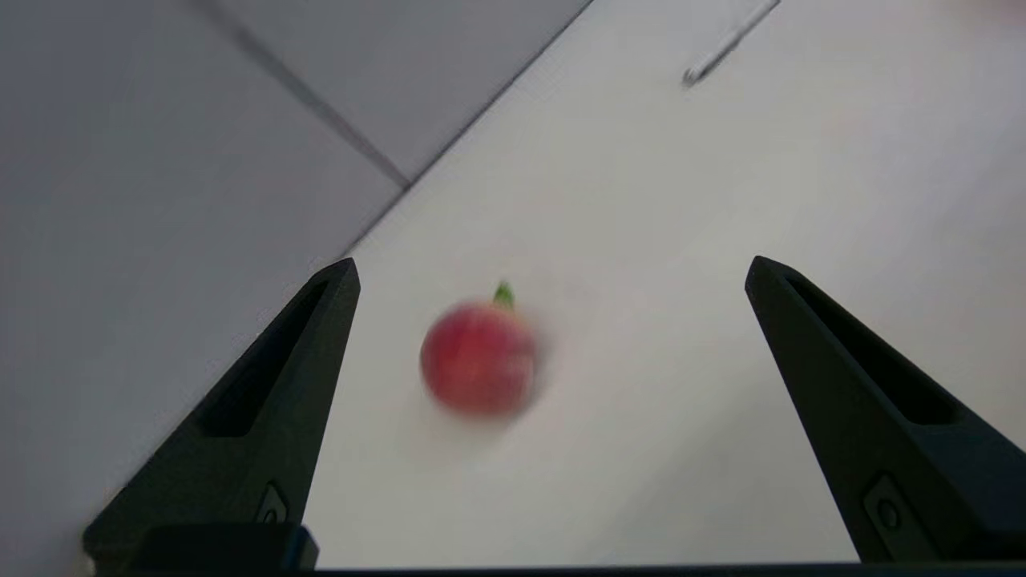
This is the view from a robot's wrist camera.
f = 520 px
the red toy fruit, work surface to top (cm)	7.3
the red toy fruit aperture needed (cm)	7.0
